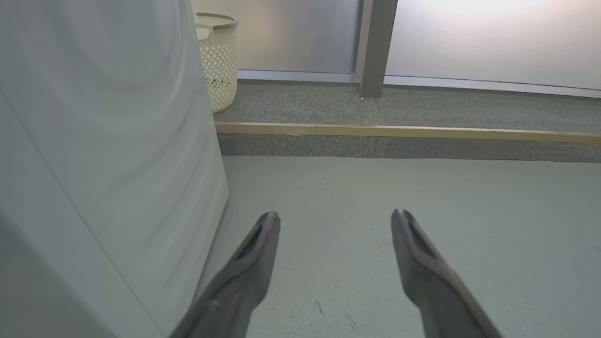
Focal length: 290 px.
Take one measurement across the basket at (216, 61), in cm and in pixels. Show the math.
True size ≈ 28.7 cm
Edge pixels: (216, 14), (216, 112)
Size in the image = 112 - 14 = 98 px
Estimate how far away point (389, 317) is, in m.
0.545
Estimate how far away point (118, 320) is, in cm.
31.2
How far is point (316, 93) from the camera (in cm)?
109.5
